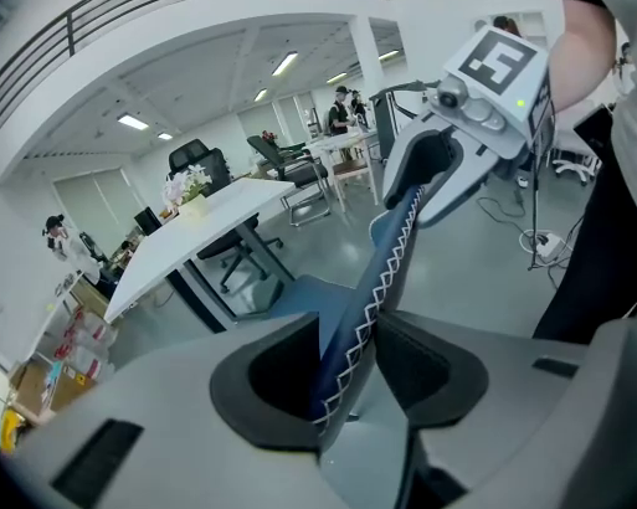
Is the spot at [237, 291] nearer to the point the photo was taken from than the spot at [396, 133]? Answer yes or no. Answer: Yes.
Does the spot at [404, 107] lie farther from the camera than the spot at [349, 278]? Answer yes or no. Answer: Yes.
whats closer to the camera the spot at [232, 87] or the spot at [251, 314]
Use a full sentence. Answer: Looking at the spot at [232, 87] and the spot at [251, 314], the camera sits closer to the spot at [251, 314].
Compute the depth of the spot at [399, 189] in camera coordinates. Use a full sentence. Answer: Looking through the camera, the spot at [399, 189] is about 0.6 ft away.
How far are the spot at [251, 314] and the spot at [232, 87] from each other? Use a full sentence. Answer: distance from the spot at [251, 314] to the spot at [232, 87] is roughly 17.2 ft
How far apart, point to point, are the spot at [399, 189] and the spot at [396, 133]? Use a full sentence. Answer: As the crow flies, the spot at [399, 189] to the spot at [396, 133] is 8.2 ft.
